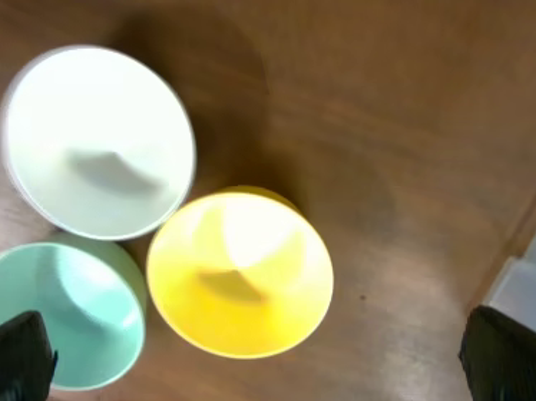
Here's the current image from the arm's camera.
Check: the yellow bowl at 240,274 lies to the left of the end effector? Yes or no?
=> yes
Which one's nearer to the gripper jaws — the teal bowl at 68,277 or the white bowl at 96,135?
=> the white bowl
Would the yellow bowl at 240,274 remain out ahead of the end effector after it moves 90 millimeters forward? Yes or no?
=> yes
